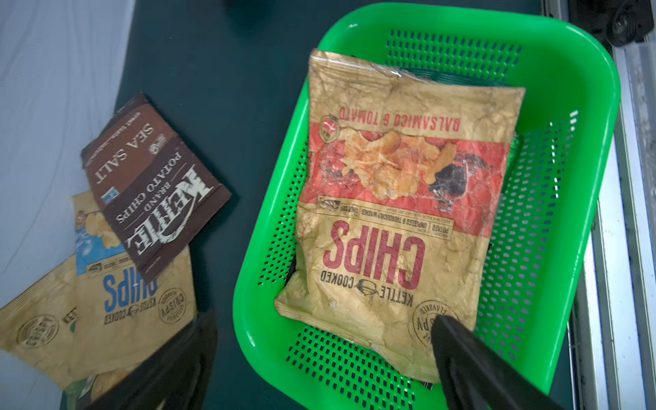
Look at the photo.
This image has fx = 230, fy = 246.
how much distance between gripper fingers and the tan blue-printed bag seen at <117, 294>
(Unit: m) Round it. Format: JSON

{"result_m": 0.41}

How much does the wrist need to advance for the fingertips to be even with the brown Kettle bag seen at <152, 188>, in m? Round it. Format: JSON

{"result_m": 0.25}

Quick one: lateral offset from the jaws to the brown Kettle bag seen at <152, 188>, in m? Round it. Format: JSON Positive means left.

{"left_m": 0.26}

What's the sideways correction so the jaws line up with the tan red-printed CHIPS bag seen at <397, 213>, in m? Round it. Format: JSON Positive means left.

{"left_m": -0.08}

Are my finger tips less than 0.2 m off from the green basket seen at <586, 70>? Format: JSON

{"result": false}

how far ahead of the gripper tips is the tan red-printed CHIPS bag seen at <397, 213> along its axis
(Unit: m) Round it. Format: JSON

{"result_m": 0.15}

